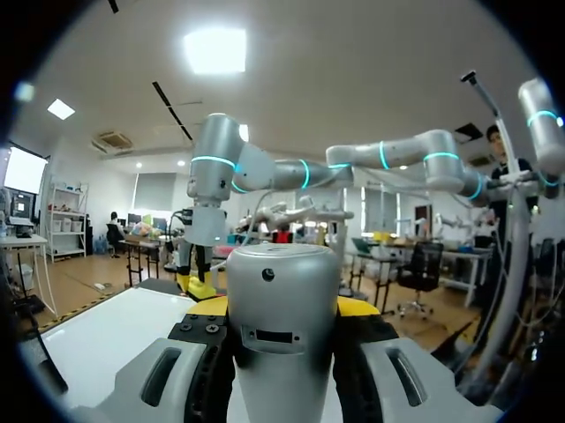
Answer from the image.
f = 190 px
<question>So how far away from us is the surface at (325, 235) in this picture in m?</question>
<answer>Around 4.37 meters.</answer>
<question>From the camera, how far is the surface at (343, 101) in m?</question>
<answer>I'd say 2.02 meters.</answer>
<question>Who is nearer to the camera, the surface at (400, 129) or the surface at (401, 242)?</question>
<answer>The surface at (400, 129) is closer.</answer>
